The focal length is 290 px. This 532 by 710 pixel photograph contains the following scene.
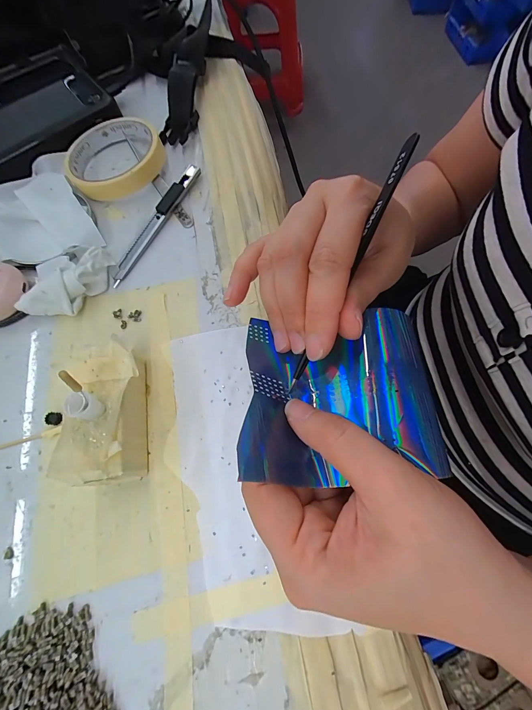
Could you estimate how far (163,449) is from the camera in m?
0.19

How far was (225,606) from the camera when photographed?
0.533ft

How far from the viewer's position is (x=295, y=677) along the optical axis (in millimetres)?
150

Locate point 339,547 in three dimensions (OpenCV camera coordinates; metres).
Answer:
(0.028, 0.073, 0.110)

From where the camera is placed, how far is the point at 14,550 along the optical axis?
0.591ft

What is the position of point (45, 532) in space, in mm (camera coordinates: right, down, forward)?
(-133, 107, 182)

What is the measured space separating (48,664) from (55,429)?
0.401 ft

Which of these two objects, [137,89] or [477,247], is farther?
[137,89]

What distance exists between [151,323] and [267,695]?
22.9 centimetres

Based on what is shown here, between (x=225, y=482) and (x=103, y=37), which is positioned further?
(x=103, y=37)

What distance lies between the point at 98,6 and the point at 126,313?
1.131 ft

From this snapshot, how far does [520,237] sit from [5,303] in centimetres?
35.1

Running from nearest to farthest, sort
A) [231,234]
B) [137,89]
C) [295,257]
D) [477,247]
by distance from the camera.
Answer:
[295,257] → [477,247] → [231,234] → [137,89]

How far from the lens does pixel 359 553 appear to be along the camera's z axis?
106mm

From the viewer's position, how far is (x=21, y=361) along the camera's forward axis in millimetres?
225

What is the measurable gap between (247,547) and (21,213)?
32.1 cm

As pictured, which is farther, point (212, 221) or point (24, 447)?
point (212, 221)

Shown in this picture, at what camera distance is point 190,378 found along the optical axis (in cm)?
20.9

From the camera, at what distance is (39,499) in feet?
0.62

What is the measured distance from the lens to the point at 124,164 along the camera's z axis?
0.29 m

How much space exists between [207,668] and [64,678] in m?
0.07

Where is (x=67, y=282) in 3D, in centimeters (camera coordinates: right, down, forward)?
(-14.7, -5.4, 22.3)

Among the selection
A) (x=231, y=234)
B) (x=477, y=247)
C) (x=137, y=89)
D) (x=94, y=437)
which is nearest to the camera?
(x=94, y=437)
